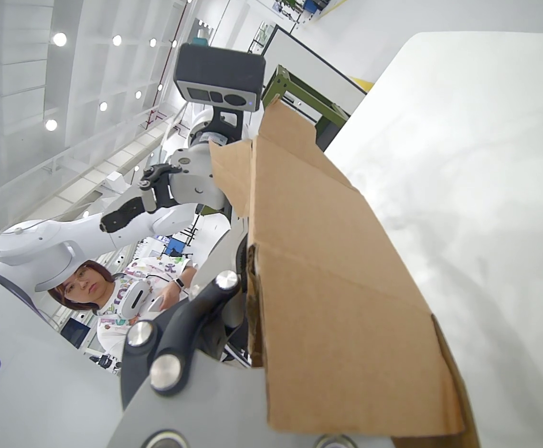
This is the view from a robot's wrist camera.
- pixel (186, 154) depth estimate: 0.7 feet
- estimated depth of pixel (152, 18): 14.1 feet
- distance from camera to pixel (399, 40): 4.2 feet
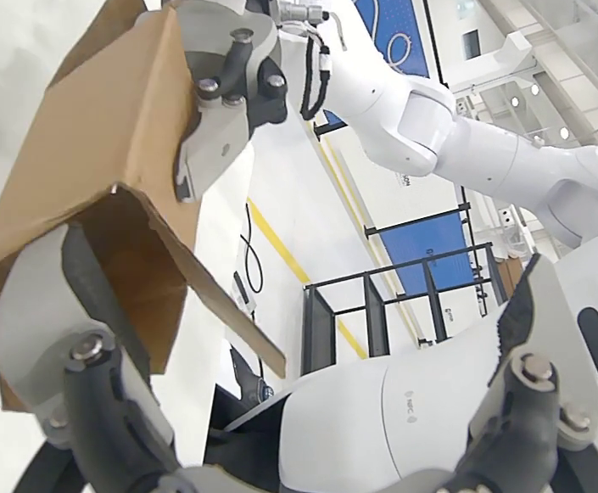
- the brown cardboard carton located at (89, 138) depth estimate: 0.4 feet
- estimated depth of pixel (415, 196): 12.8 feet
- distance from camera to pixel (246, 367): 3.4 feet
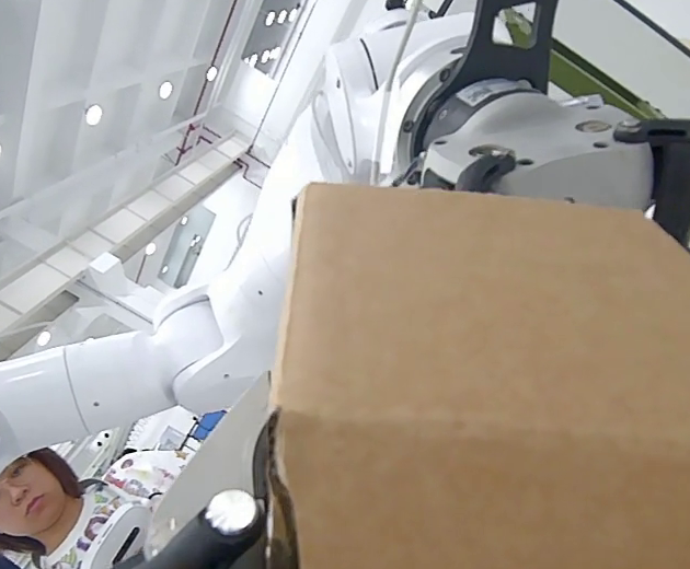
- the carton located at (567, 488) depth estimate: 0.2 feet
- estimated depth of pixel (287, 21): 20.4 feet
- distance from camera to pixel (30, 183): 16.9 feet
